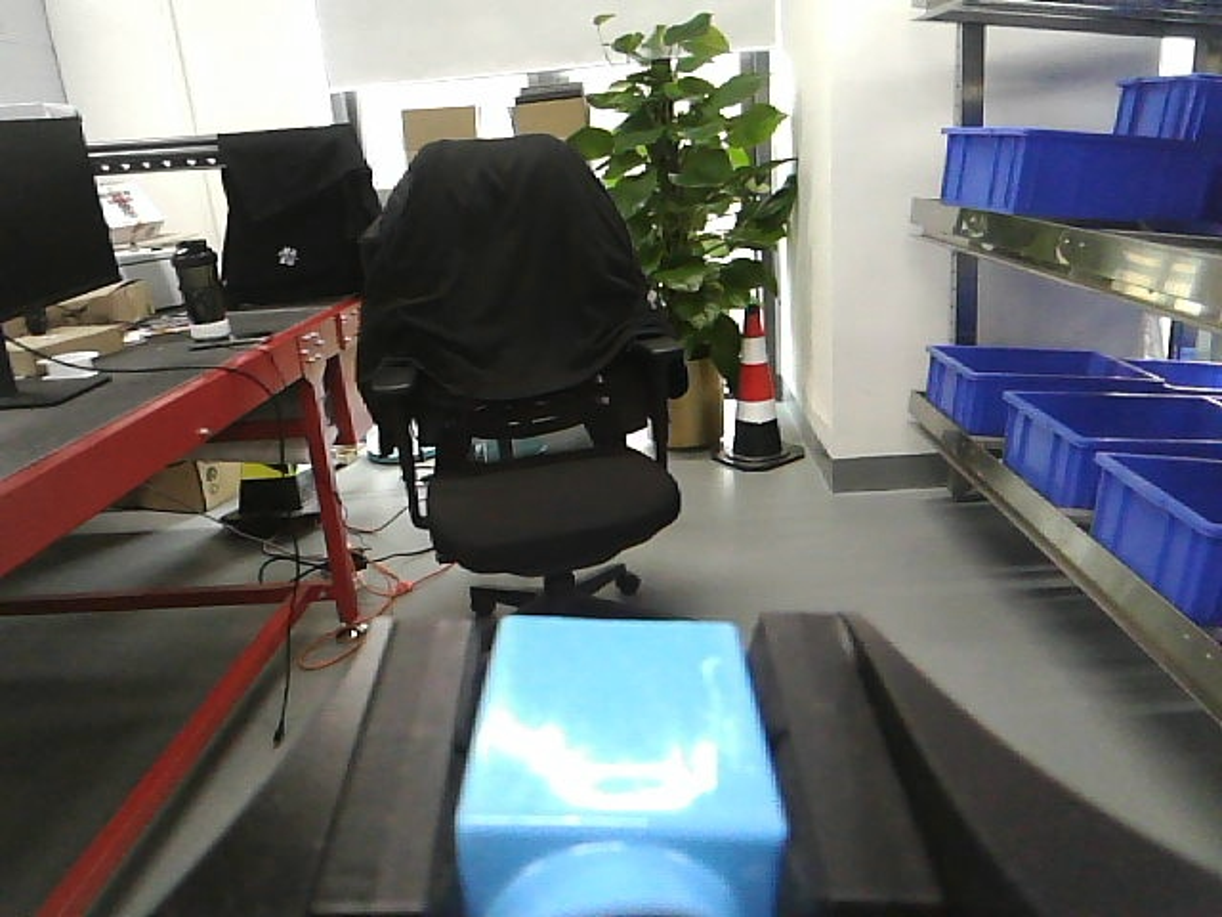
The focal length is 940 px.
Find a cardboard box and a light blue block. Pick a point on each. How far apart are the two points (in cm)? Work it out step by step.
Cardboard box: at (104, 339), depth ≈ 199.9 cm
Light blue block: at (621, 793), depth ≈ 7.8 cm
Gap across the image ≈ 108.4 cm
Depth gap = 199.9 - 7.8 = 192.1 cm
Straight-line distance = sqrt(gap across the image^2 + depth gap^2) = sqrt(108.4^2 + 192.1^2) = 220.6 cm
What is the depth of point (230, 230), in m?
2.355
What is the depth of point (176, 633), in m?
2.333
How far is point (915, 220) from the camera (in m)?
2.498
